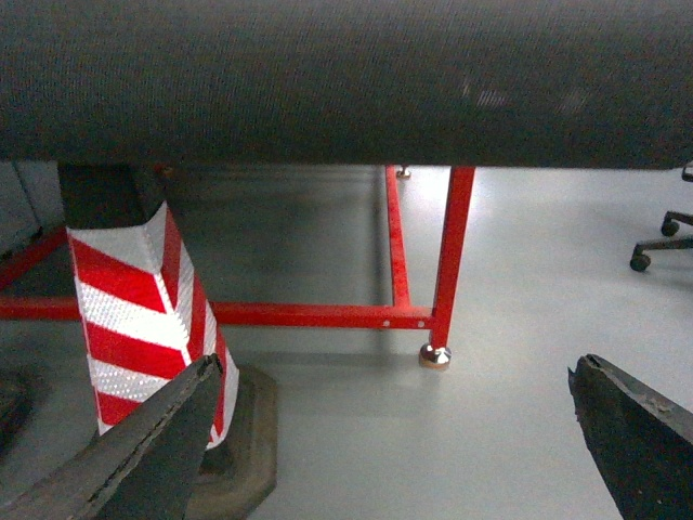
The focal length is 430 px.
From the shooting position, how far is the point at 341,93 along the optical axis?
0.595ft

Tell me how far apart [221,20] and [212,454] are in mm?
755

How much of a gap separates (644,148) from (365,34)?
0.137 m

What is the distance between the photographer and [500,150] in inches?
7.96

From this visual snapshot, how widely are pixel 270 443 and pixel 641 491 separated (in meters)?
0.862

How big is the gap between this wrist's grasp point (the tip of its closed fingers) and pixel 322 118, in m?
0.127

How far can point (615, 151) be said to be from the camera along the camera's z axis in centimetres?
20.0

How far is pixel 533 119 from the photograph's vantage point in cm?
18.7

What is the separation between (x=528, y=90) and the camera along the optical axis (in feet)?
0.588

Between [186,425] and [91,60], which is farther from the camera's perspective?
[91,60]

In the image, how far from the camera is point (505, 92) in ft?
0.590

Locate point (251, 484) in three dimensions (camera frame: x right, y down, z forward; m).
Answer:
(-0.186, 0.392, 0.787)

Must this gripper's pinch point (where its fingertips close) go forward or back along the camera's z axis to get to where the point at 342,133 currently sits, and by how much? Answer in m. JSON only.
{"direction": "forward", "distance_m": 0.094}

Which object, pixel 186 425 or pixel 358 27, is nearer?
pixel 186 425

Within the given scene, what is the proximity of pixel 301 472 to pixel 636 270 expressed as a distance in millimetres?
1291

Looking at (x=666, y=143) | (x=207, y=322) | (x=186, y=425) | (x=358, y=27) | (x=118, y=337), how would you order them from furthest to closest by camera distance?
(x=207, y=322), (x=118, y=337), (x=666, y=143), (x=358, y=27), (x=186, y=425)

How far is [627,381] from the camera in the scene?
0.085 meters

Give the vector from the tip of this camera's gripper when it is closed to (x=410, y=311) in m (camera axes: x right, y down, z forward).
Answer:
(0.126, 0.075, 0.920)

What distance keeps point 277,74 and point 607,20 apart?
13.1cm

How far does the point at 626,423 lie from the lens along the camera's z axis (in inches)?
3.21

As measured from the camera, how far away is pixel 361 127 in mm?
192

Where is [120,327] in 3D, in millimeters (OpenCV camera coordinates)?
(-347, 86, 644)

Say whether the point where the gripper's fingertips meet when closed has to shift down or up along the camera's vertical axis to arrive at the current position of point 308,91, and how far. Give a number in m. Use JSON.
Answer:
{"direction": "up", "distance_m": 0.098}

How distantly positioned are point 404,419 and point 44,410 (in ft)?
2.593

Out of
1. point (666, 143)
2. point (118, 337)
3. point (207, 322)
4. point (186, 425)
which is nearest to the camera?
point (186, 425)

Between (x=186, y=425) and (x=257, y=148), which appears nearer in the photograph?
(x=186, y=425)

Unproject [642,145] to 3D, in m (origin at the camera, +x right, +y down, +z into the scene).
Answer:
(0.132, -0.057, 0.196)
